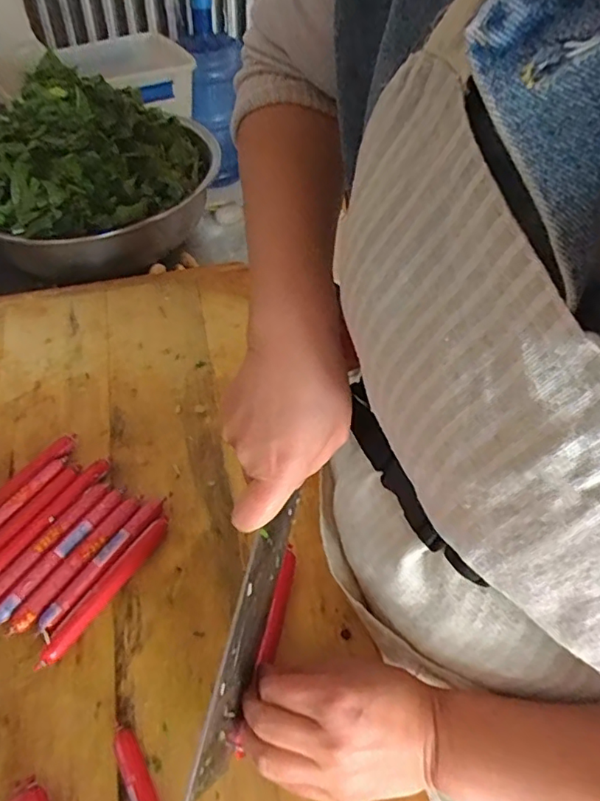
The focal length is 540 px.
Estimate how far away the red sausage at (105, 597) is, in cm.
43.1
